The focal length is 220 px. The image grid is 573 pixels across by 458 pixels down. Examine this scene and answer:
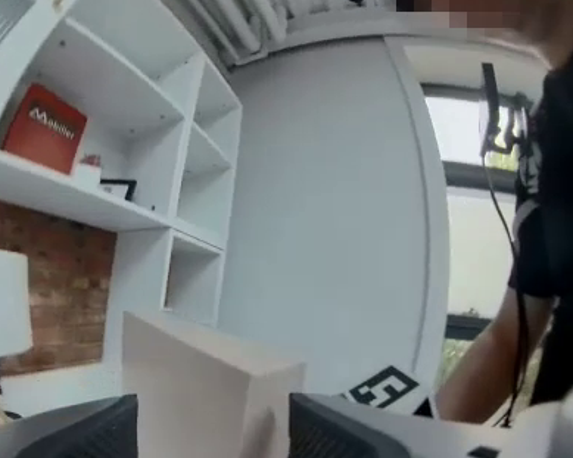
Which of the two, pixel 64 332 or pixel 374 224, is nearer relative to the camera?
pixel 64 332

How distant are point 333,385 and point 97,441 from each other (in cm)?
93.9

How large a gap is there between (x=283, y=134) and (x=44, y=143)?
1.076m

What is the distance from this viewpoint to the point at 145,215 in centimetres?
42.2

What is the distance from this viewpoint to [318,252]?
966mm

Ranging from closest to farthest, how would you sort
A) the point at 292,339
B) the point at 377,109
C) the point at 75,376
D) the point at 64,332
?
1. the point at 75,376
2. the point at 64,332
3. the point at 292,339
4. the point at 377,109

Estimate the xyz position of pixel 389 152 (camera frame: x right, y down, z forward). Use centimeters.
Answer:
(48.3, -36.1, 107.0)

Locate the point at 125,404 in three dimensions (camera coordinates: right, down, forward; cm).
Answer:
(-5.9, 6.7, 5.2)

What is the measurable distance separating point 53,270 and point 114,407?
2.150 feet

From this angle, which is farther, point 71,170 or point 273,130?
point 273,130

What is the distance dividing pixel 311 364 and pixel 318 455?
879 millimetres

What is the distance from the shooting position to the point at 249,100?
1.380 meters

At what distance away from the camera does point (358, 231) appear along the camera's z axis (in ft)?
3.182

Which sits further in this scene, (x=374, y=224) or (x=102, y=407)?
(x=374, y=224)

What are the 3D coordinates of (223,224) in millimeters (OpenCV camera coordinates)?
(-223, -21, 785)

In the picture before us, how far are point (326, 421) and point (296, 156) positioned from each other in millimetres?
1178

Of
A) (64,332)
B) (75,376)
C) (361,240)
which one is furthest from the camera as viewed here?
(361,240)

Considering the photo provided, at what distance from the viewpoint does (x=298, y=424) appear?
6.8cm

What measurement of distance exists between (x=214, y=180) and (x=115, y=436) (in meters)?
0.877

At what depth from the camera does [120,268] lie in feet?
1.658

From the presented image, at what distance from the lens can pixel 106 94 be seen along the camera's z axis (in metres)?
0.428

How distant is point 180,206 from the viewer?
843mm

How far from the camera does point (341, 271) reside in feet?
3.039
